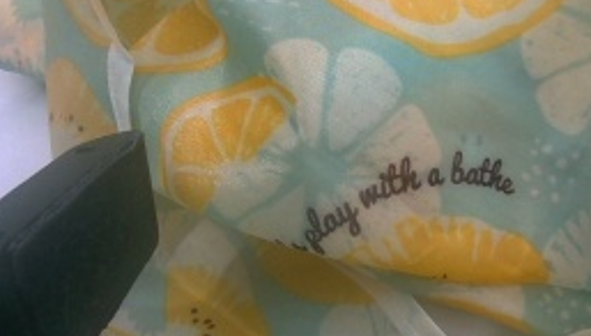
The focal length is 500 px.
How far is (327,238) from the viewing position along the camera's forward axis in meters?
0.086

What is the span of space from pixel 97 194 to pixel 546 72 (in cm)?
7.5

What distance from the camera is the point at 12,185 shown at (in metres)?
0.146

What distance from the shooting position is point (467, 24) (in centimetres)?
8.4

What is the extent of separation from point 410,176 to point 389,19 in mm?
27

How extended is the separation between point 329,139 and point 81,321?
0.150ft

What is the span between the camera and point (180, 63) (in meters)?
0.105

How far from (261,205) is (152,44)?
44 millimetres

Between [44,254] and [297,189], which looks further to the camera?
[297,189]

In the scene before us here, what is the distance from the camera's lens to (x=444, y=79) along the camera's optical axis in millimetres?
83

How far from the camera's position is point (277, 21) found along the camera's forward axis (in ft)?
0.287

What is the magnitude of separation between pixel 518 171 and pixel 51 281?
7.3 centimetres

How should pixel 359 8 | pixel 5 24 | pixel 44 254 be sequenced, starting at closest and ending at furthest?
pixel 44 254
pixel 359 8
pixel 5 24

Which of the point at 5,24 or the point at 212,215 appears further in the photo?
the point at 5,24

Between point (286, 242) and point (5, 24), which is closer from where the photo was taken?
point (286, 242)

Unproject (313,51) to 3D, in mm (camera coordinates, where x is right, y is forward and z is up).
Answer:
(3, 86, 20)

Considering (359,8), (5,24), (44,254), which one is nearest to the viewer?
(44,254)

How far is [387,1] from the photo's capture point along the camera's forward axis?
85mm

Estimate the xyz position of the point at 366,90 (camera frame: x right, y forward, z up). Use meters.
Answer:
(0.012, 0.084, 0.013)

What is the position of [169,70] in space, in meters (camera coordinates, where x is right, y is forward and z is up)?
(-0.025, 0.104, 0.020)

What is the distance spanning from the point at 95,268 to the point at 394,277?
49 millimetres

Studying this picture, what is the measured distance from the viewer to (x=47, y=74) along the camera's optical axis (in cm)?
12.2

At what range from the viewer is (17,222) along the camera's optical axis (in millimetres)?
65
